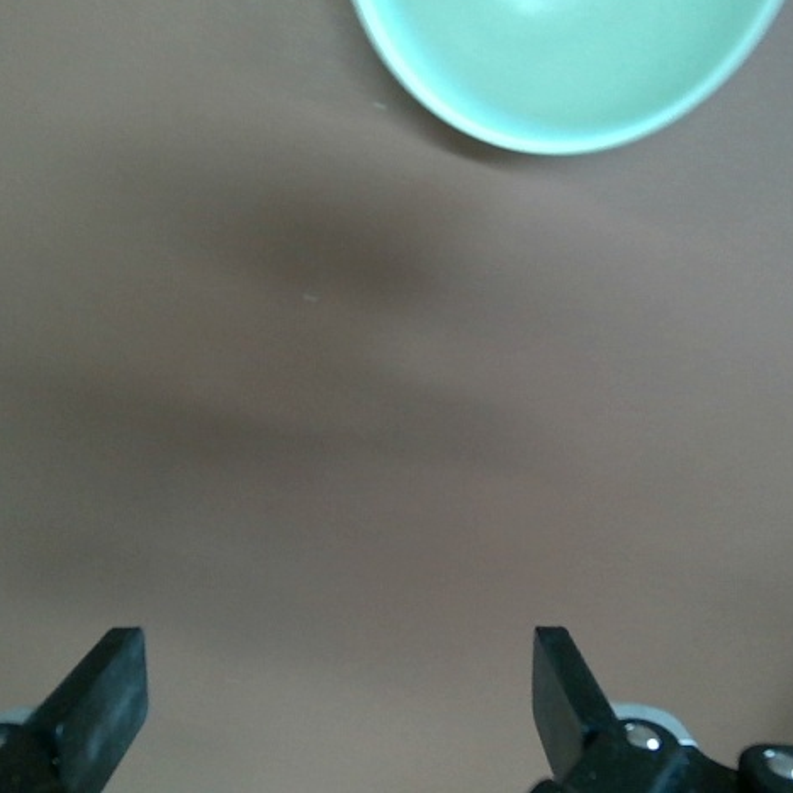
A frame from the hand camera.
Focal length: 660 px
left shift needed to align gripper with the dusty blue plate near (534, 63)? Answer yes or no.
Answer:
no
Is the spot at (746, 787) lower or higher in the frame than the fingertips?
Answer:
In the frame, the spot at (746, 787) appears lower than the fingertips.
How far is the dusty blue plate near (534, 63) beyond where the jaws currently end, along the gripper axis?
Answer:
About 0.097 m along the axis.
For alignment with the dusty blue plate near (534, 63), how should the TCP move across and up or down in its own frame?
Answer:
The gripper should go 0.067 m right and 0.178 m up.
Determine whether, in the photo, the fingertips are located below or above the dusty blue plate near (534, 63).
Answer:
The fingertips appear below the dusty blue plate near (534, 63) in the photo.
